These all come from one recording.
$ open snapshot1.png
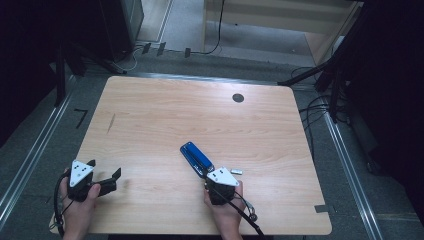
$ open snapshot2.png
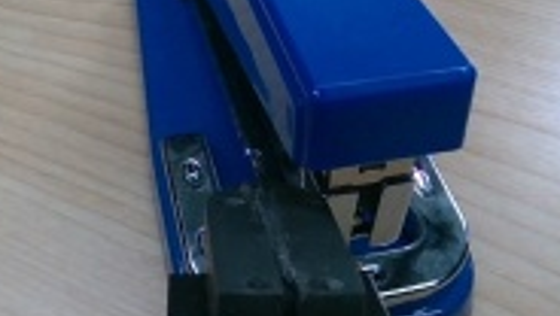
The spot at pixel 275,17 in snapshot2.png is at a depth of 9.1 centimeters.
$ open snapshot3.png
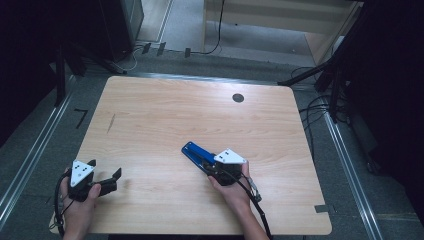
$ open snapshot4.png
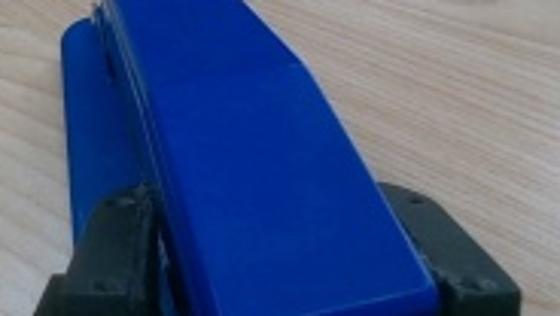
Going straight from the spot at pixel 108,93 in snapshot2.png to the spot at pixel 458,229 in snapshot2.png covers 9.8 centimeters.
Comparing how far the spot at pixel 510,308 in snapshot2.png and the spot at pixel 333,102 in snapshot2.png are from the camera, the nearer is the spot at pixel 333,102 in snapshot2.png.
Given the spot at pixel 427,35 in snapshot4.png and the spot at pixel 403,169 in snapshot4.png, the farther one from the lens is the spot at pixel 427,35 in snapshot4.png.
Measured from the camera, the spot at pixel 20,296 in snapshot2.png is 12.7 centimeters away.
